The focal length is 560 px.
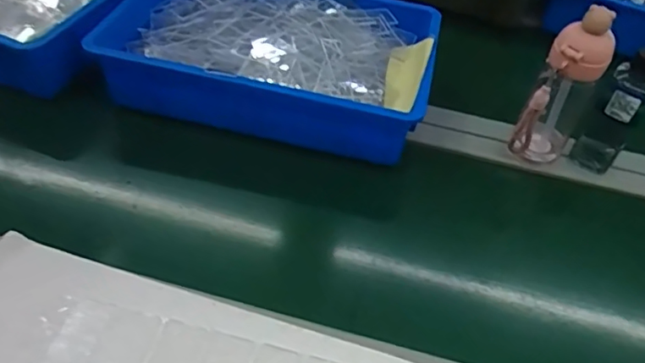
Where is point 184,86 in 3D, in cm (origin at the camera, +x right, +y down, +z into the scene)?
(-16.6, -11.5, 68.0)

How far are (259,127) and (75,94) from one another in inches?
10.79

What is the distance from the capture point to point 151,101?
72.1 cm

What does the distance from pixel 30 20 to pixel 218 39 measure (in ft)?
0.90

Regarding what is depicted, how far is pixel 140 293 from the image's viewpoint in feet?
1.81

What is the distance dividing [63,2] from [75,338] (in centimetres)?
54.2

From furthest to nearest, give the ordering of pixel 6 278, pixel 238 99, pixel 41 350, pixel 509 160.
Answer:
pixel 509 160 → pixel 238 99 → pixel 6 278 → pixel 41 350

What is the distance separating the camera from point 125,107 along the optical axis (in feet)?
2.47

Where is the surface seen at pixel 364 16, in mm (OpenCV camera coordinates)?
(61, -239, 803)

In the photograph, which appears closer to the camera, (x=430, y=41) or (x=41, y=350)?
(x=41, y=350)

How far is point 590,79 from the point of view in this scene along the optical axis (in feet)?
2.07

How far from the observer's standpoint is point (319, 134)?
27.61 inches

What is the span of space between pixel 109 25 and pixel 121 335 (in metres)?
0.42

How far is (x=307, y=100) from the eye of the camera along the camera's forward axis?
64.5 cm

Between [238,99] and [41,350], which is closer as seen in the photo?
[41,350]

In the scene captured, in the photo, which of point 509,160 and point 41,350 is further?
point 509,160

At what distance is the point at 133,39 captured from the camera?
0.76 metres

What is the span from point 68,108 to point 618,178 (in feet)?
2.56

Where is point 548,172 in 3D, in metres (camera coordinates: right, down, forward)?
(0.306, -0.013, 0.745)

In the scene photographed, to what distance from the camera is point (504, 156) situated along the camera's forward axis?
740 millimetres

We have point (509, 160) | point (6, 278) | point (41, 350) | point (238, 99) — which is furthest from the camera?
point (509, 160)

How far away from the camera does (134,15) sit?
77.2cm

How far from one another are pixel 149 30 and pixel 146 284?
0.38 meters
